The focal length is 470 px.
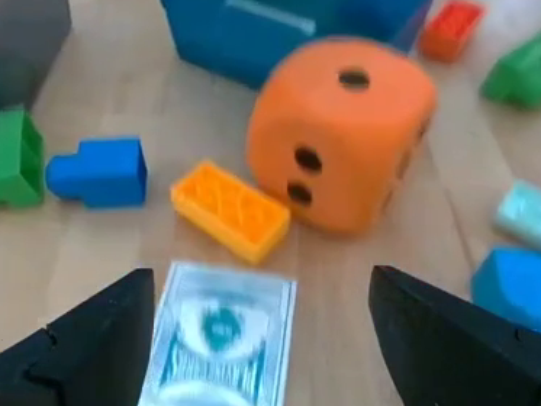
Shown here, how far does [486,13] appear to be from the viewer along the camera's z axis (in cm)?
45.5

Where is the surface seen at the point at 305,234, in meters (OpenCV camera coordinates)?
(0.020, 0.018, 0.283)

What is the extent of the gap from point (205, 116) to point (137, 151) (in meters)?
0.085

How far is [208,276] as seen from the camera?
23.9 cm

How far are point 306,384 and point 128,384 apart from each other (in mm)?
158

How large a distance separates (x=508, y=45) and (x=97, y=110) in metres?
0.346

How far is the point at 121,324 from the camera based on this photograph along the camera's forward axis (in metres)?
0.078

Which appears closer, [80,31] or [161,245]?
[161,245]

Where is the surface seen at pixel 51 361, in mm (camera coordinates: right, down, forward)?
(-30, 22, 61)

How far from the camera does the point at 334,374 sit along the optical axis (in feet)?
0.755

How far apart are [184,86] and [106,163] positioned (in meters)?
0.126

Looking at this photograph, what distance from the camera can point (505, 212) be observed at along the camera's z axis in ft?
0.940

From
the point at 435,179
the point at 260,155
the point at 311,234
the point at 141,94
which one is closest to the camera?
the point at 260,155

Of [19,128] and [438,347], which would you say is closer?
[438,347]

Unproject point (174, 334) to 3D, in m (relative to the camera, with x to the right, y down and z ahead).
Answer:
(-0.045, 0.062, 0.218)

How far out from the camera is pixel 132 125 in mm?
338

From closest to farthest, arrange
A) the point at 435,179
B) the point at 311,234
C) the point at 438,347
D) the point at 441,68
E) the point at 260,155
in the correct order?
1. the point at 438,347
2. the point at 260,155
3. the point at 311,234
4. the point at 435,179
5. the point at 441,68

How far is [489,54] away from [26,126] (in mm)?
369

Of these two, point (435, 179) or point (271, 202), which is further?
point (435, 179)

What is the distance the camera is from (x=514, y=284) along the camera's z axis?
23.2cm

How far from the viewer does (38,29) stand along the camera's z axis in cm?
34.5

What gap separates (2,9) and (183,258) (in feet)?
0.665

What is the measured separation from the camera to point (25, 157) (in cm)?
27.3
